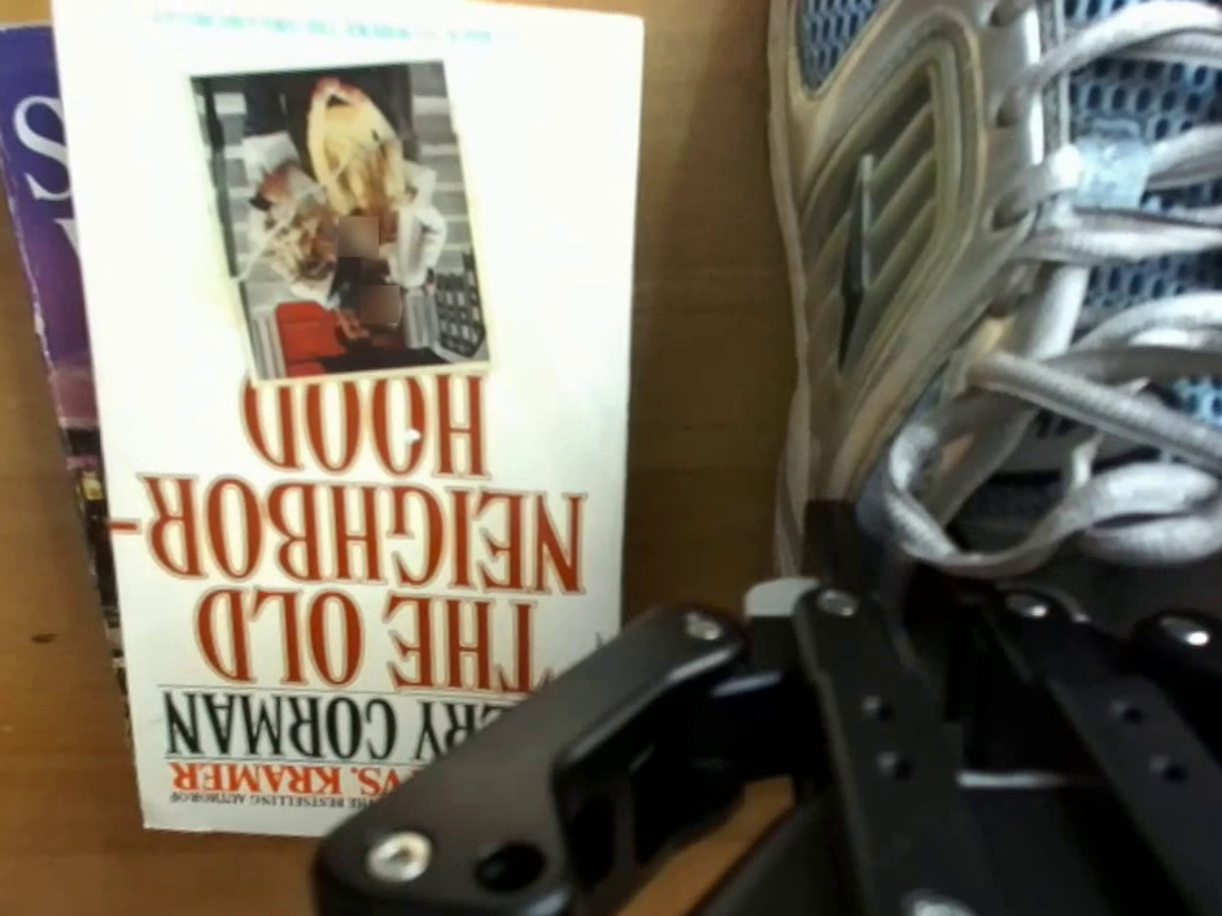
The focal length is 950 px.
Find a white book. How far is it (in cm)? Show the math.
Location: (356, 152)
Edges: (100, 415), (625, 415)
Apparent span = 625 - 100 = 525 px
Physical span ≈ 10.5 cm
Depth = focal length × physical span / apparent span = 950 × 10.5 / 525 = 19.0 cm
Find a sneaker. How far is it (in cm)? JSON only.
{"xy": [1104, 418], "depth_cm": 12.8}
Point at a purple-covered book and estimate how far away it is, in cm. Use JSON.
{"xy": [14, 64], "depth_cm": 18.9}
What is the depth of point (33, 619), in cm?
25.3
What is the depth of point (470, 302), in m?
0.187
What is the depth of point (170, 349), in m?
0.188
